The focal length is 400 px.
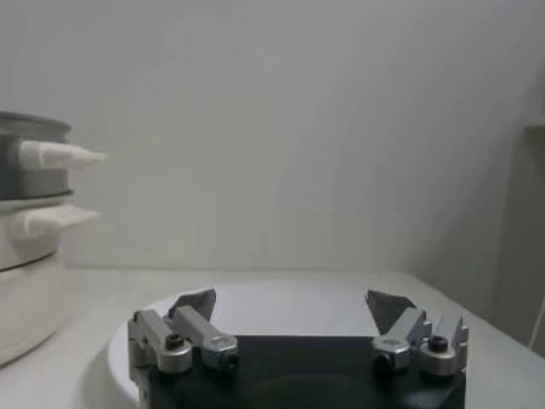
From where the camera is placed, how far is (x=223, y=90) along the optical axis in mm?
684

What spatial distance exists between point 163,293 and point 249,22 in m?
0.465

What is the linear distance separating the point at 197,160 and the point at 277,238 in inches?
7.89

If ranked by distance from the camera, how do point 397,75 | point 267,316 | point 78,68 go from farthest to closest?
point 397,75, point 78,68, point 267,316

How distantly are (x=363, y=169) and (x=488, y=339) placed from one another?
370 mm

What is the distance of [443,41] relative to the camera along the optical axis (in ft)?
2.373

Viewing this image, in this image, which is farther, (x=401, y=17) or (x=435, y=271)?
(x=435, y=271)

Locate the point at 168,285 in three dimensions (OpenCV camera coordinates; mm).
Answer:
(-161, 125, 613)

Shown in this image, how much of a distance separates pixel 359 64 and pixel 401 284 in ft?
1.286

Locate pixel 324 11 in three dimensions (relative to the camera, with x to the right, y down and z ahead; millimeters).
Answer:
(91, -336, 690)

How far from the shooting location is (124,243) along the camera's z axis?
69.9 cm

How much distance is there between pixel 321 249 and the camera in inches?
29.30

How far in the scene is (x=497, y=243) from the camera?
790 millimetres

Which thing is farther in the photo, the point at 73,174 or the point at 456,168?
the point at 456,168

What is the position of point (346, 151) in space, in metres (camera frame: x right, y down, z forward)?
(0.135, -0.097, 0.727)

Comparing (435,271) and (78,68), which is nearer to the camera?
(78,68)

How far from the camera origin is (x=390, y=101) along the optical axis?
0.725 metres

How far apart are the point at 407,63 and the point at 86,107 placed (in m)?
0.566

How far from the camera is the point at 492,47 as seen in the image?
736mm

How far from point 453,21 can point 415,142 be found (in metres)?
0.229

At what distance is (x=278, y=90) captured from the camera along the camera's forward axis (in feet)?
2.284

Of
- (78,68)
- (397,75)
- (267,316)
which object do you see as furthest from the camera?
(397,75)

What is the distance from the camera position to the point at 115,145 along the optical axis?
0.675 metres
